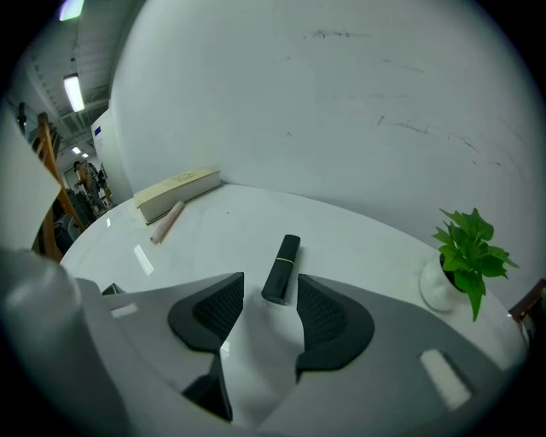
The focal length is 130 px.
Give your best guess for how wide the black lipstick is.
approx. 1.9 centimetres
